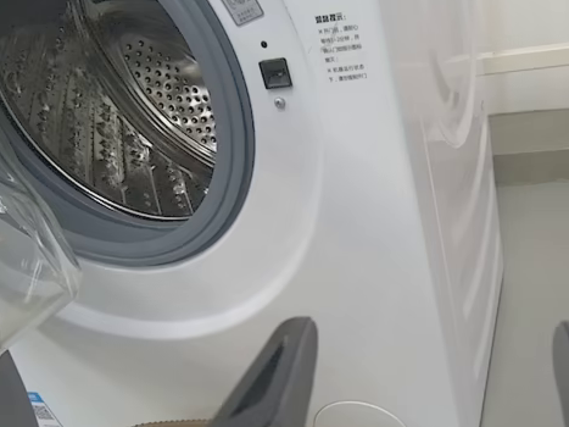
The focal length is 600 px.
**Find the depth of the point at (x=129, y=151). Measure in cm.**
71.1 cm, roughly.

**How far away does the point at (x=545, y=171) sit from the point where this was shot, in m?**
The point at (x=545, y=171) sits about 1.100 m away.

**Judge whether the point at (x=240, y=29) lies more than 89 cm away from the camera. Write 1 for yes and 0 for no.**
0

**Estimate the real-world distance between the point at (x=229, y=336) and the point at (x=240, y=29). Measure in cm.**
Estimated: 29.0 cm.

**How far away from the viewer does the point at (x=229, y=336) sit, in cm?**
59.8 cm.

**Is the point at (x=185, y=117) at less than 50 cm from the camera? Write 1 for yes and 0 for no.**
0

